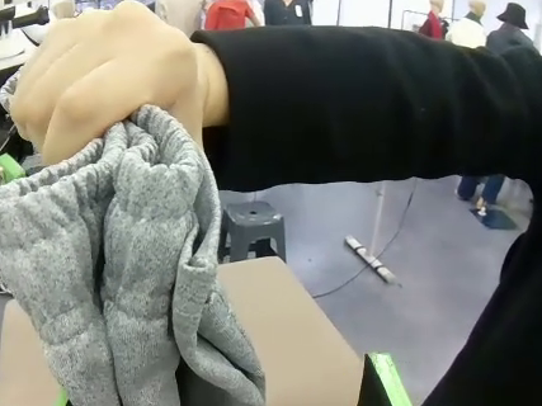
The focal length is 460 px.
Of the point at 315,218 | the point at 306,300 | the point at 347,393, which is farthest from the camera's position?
the point at 315,218

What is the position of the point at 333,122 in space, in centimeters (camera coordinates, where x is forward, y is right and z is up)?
(27.4, 3.8, 4.9)

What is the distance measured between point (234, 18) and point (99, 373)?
12.964 ft

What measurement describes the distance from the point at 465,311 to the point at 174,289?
238.4 cm

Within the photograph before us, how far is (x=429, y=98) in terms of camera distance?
297mm

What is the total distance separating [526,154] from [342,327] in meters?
1.83

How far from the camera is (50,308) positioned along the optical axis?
4.00 inches

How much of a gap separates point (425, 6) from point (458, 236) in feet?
10.67

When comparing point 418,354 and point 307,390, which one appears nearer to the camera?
point 307,390

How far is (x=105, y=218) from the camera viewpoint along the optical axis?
111 mm

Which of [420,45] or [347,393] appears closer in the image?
[420,45]

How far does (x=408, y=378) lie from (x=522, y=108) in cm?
170.7

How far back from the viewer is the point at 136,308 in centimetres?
10.8

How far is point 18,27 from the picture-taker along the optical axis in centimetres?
30.2

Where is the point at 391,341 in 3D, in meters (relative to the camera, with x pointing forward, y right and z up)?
(1.990, 0.558, -0.625)

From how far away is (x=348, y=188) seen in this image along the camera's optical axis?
3.56 m

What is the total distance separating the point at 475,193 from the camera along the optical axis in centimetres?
340.4

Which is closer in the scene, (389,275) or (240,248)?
(240,248)

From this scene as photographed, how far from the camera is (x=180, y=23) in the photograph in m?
3.79

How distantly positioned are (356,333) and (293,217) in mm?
1178

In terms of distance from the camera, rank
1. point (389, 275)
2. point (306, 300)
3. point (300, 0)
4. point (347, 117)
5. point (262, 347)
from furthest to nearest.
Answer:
1. point (300, 0)
2. point (389, 275)
3. point (306, 300)
4. point (262, 347)
5. point (347, 117)

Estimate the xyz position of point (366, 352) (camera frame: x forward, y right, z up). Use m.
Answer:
(1.925, 0.426, -0.649)

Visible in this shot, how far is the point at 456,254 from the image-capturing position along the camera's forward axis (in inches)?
107.35
